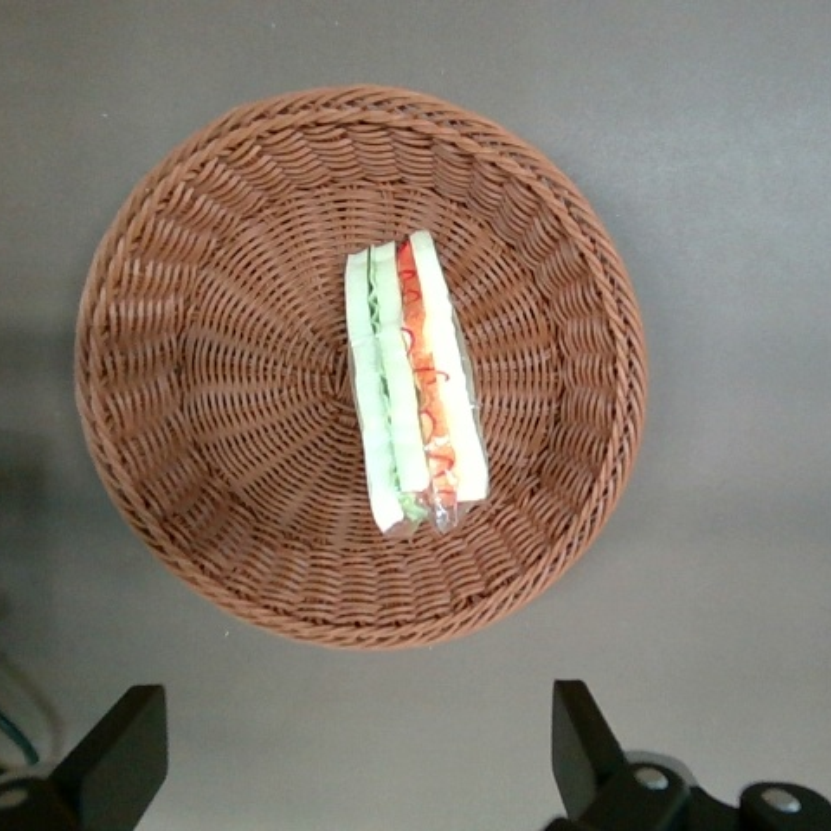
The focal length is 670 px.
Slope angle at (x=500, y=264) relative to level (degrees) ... 8
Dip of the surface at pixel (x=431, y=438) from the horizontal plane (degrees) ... 30
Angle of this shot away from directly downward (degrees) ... 14
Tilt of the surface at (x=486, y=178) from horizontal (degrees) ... 64
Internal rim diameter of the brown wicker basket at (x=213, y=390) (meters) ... 0.272
